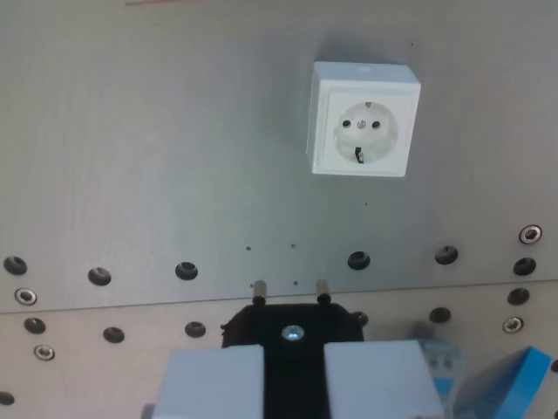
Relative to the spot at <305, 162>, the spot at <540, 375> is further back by 0.08 m.
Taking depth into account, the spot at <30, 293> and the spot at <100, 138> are 0.15 m apart.
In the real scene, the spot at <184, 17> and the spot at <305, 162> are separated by 0.13 m, point to point.
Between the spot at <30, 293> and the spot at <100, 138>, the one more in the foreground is the spot at <100, 138>.
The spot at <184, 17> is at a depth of 0.34 m.
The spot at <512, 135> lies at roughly 0.37 m from the camera.
